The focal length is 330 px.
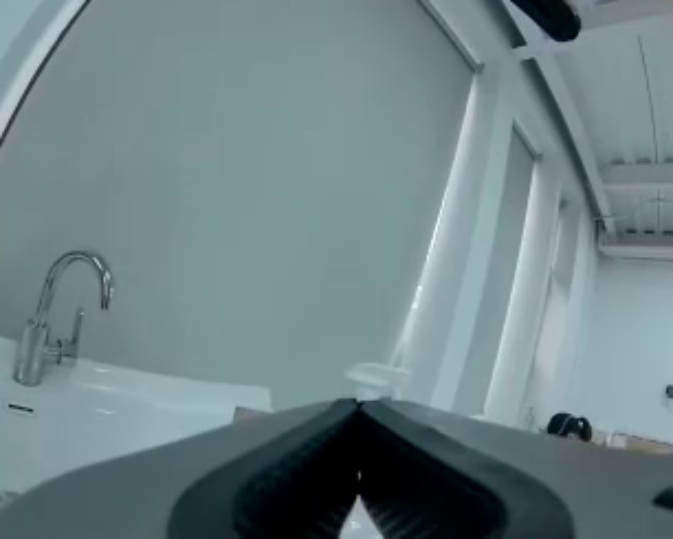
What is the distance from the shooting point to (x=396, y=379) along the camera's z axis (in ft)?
1.503

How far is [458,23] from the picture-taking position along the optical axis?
4.706 ft

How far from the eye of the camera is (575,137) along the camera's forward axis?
2.152 metres

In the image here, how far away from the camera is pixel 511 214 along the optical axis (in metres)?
2.140

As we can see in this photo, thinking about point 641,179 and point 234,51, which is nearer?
point 234,51

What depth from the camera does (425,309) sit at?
1526 millimetres

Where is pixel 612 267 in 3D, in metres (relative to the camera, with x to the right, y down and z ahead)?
(3.389, 0.026, 3.320)

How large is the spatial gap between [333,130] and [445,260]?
81.9 centimetres

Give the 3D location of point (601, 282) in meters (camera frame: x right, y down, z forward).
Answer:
(3.232, 0.213, 3.361)

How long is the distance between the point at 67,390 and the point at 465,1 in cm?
209.3

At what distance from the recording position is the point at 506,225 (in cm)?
210.3

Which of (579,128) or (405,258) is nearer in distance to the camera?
(405,258)

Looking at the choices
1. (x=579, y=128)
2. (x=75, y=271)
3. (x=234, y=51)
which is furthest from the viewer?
(x=579, y=128)

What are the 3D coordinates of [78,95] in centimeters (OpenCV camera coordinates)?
(-62.0, -39.7, 61.8)

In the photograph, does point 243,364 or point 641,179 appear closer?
point 243,364

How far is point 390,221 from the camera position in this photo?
4.387 ft

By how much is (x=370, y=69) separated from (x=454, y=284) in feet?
3.308

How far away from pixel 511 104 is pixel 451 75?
44.1cm

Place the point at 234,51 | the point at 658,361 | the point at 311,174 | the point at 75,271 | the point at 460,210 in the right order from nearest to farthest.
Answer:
the point at 75,271, the point at 234,51, the point at 311,174, the point at 460,210, the point at 658,361

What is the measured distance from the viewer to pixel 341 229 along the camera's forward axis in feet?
3.869

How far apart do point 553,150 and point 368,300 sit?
2144 millimetres

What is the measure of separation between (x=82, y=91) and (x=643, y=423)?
4991 millimetres

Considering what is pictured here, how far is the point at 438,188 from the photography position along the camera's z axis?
1540mm
